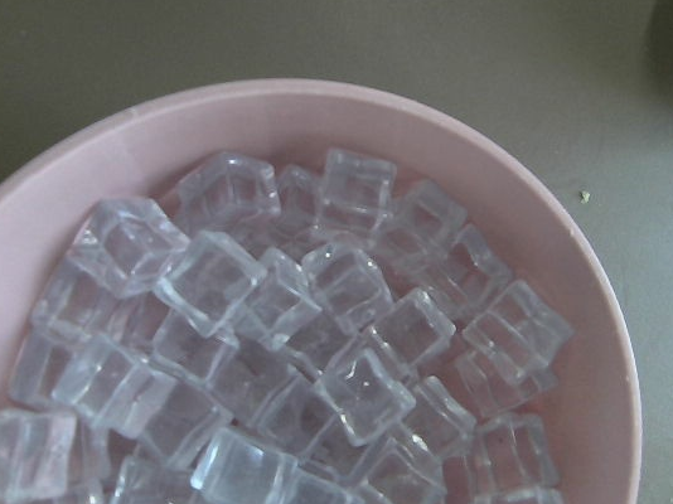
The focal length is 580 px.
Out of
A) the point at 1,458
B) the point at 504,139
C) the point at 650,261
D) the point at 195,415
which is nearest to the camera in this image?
the point at 1,458

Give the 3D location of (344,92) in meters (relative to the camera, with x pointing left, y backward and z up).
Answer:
(-0.002, -0.143, 0.039)

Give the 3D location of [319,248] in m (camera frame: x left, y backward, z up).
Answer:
(0.005, -0.187, 0.001)

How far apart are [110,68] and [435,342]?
15.9 cm

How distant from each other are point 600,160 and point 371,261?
0.160 meters

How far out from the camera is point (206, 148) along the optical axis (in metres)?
0.169

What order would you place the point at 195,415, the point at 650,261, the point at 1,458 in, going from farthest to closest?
the point at 650,261
the point at 195,415
the point at 1,458

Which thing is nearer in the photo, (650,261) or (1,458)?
(1,458)

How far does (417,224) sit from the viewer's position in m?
0.187

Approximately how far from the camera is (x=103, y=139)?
0.128m

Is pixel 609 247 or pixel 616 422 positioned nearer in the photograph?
pixel 616 422

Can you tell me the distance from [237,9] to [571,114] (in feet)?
0.536

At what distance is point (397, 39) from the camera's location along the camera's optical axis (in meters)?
0.254

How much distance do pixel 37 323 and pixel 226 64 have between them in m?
0.121

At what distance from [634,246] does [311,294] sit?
7.40 inches

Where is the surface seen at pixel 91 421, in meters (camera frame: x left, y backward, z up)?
(0.072, -0.175, -0.050)

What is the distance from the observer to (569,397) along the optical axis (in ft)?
0.631

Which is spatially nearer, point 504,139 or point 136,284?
point 136,284

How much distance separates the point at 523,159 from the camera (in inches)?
10.72

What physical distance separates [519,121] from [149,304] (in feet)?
0.613

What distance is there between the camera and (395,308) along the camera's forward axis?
7.62 inches

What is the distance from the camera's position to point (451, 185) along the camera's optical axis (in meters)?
0.180

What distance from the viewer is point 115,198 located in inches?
6.76
